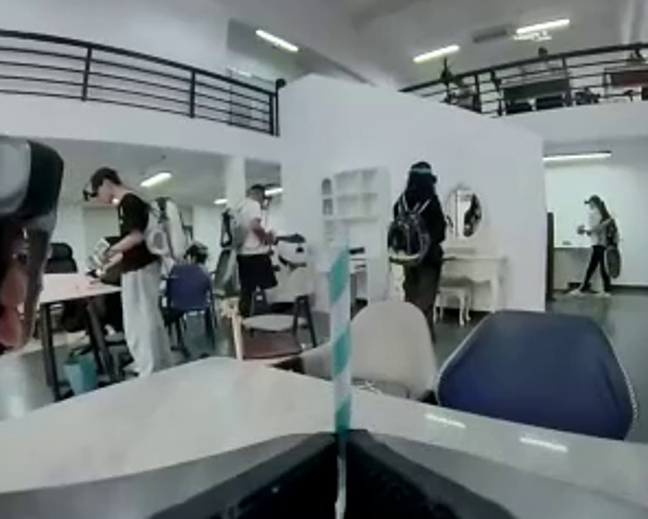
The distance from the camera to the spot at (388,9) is 5.75 meters.
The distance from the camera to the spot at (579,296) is 4.07 meters.
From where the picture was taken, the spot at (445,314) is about 3.61 meters away.
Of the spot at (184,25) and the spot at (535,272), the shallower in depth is the spot at (535,272).
